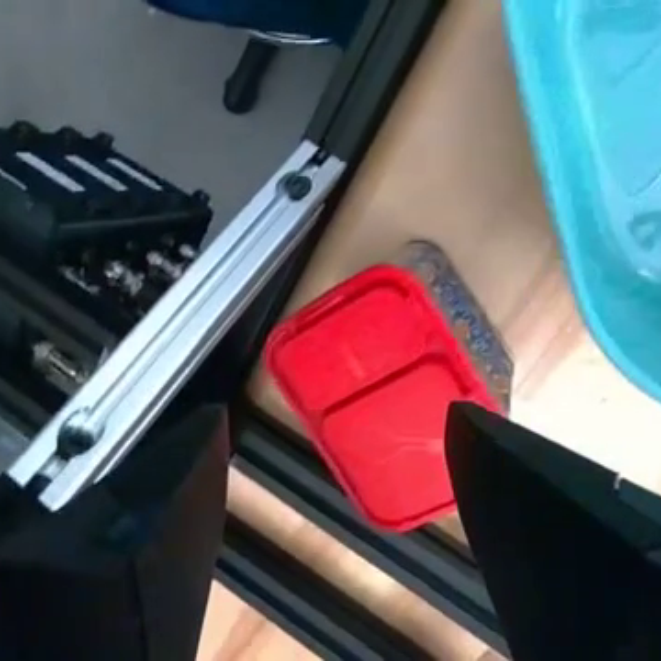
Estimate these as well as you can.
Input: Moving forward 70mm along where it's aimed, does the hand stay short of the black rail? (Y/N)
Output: Y
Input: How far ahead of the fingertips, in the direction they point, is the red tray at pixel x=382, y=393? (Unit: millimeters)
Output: 46mm in the pointing direction.
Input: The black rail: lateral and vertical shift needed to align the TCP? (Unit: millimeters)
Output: 20mm to the right and 64mm up, roughly.
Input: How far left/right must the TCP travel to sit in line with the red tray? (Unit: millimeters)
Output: Roughly 16mm to the right.
